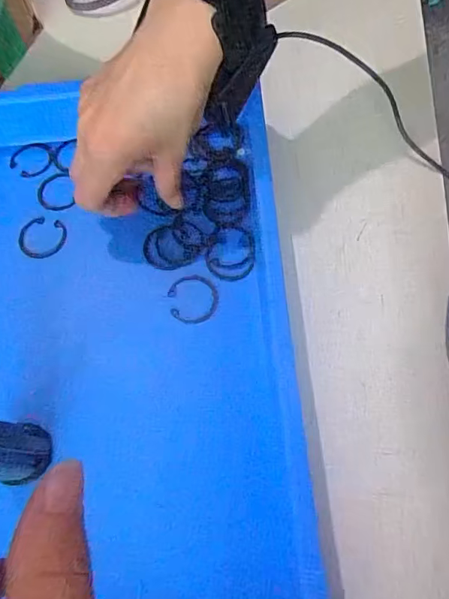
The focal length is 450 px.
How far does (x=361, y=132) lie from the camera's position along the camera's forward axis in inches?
15.08

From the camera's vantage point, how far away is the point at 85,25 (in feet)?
1.476

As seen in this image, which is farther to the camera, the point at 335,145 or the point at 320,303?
the point at 335,145

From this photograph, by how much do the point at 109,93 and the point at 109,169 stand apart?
44 mm

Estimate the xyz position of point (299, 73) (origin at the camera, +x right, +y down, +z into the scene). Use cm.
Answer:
(6.3, -19.0, 37.7)

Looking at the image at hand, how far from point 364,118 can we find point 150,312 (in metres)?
0.250

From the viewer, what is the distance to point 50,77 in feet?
1.427

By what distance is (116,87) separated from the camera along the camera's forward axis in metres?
0.257

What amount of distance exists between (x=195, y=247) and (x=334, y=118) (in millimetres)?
175

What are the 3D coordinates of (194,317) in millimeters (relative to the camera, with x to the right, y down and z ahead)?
(-21, 13, 318)

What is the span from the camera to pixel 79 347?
0.309 m

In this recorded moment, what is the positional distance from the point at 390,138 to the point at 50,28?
349 millimetres

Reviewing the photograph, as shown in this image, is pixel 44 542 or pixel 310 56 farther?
pixel 310 56

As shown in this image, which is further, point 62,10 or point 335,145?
point 62,10

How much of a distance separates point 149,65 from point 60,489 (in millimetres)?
223

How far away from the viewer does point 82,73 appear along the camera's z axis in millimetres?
432

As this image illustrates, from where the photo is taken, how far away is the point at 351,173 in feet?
1.201

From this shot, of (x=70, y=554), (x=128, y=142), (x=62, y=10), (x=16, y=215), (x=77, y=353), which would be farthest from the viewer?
(x=62, y=10)

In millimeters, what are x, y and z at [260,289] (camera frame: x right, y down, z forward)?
(26, -7, 324)

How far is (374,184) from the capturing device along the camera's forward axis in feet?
1.173

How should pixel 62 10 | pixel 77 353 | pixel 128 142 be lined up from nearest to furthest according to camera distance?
pixel 128 142 < pixel 77 353 < pixel 62 10

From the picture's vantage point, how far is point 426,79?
1.356 ft

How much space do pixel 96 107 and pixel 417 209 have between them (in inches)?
9.55
